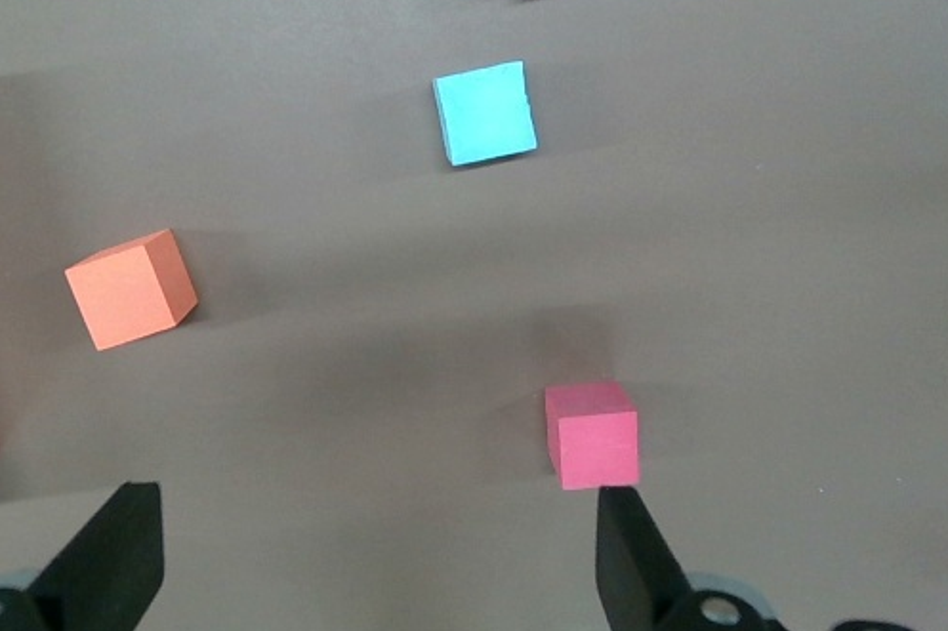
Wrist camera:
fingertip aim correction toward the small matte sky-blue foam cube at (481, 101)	4.5cm right; 11.4cm up
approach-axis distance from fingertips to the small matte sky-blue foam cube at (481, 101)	34.6cm
